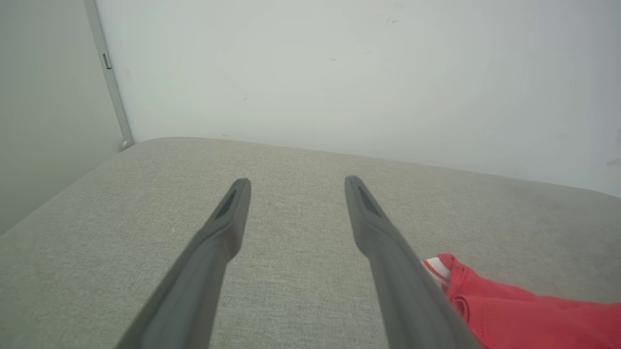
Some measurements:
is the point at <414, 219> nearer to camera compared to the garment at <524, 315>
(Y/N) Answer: N
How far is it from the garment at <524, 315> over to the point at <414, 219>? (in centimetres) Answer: 15.3 cm
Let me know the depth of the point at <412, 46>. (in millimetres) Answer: 533 mm
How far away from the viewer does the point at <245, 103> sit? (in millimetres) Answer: 629 mm
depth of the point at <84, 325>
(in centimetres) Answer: 17.9 cm
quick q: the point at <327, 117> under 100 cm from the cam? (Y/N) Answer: Y
